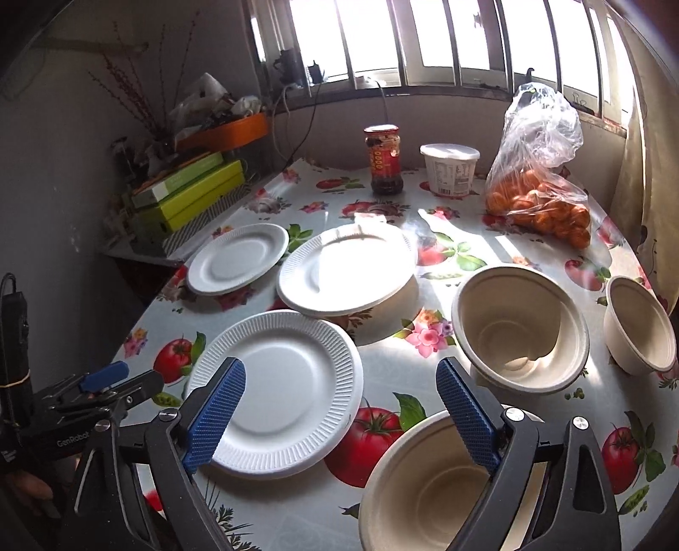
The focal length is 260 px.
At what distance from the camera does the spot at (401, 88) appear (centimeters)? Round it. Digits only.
51

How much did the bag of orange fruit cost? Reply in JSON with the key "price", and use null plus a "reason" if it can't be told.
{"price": null, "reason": "The photo does not show what the bag of fruit cost."}

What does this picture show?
A table with a fruit-and-flower patterned cover holds white plates, pale bowls, a jar, a white tub and a plastic bag of orange fruit near a barred window, with black gripper jaws in the foreground.

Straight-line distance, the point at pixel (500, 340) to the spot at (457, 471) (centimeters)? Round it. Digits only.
13

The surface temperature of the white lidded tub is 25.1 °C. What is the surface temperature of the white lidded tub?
The surface temperature of the white lidded tub is 25.1 °C.

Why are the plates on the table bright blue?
The plates on the table are white, not blue.

